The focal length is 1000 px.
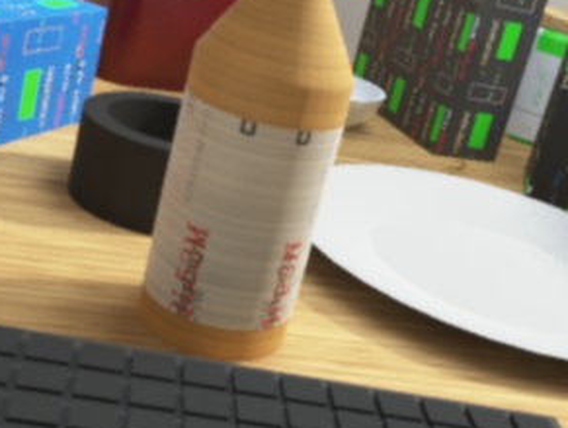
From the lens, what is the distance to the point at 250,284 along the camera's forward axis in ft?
1.33

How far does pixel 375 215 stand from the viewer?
0.61 meters

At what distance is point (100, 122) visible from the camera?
515 millimetres

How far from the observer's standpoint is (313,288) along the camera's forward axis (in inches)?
19.97

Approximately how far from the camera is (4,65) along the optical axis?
558 millimetres

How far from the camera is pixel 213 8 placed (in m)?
0.77

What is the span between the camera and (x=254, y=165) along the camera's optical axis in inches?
15.19

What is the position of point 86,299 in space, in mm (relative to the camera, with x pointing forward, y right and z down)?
(437, -86, 37)

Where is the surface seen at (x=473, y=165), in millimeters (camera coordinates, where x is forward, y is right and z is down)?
(807, 154, -40)

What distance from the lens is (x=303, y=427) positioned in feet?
1.16
